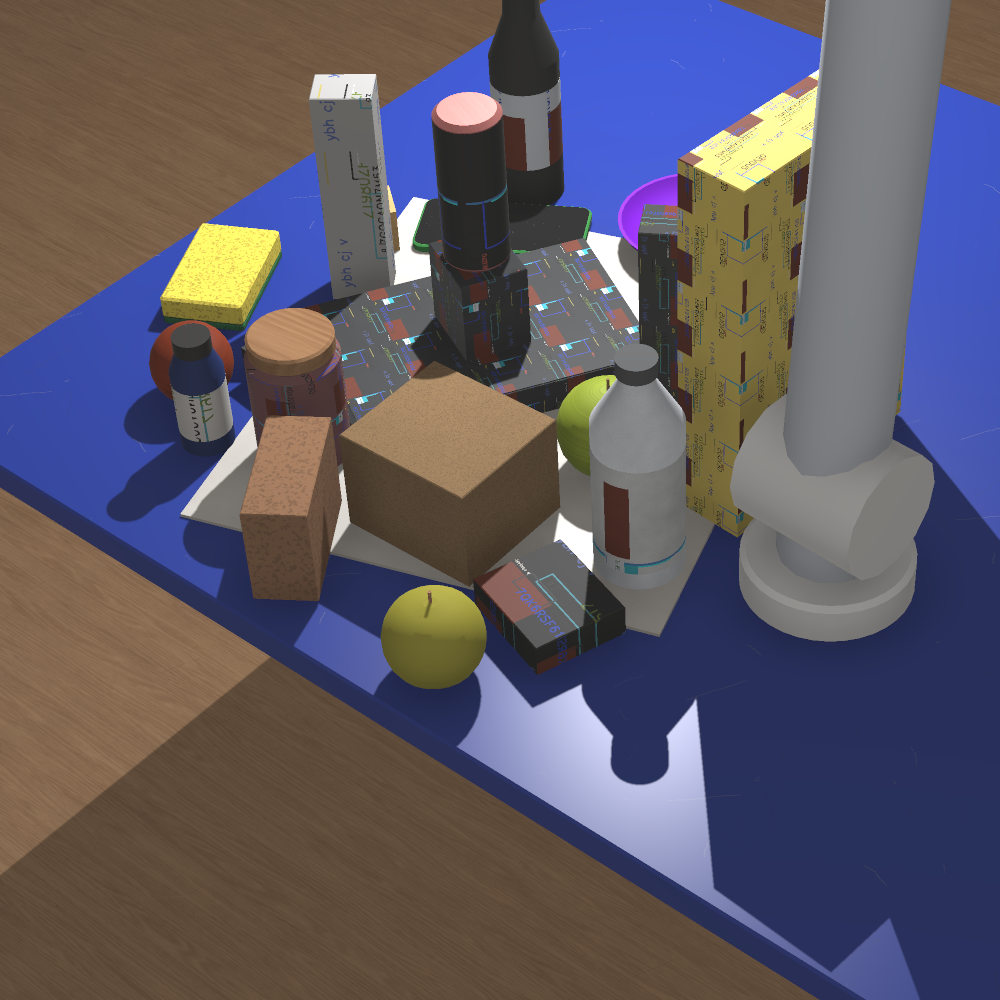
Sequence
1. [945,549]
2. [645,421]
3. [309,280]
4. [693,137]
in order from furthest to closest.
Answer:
1. [693,137]
2. [309,280]
3. [945,549]
4. [645,421]

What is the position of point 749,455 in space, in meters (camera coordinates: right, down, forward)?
(0.171, -0.031, 1.633)

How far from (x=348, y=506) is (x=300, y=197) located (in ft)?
1.434

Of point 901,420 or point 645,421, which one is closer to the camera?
point 645,421

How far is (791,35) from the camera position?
89.09 inches

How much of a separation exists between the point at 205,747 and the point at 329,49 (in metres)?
1.460

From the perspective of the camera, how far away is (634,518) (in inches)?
65.56

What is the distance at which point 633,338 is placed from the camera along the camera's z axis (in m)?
1.881

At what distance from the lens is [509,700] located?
164.1 cm

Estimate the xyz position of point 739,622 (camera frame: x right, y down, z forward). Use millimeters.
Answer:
(170, 87, 1686)

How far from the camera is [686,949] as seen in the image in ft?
7.887

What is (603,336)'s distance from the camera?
1885 mm

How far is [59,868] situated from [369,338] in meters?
0.891

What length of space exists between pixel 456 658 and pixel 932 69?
50.4cm

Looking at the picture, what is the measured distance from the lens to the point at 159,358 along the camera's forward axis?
1859mm

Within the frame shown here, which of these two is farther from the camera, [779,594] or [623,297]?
[623,297]

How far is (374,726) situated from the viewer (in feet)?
8.702
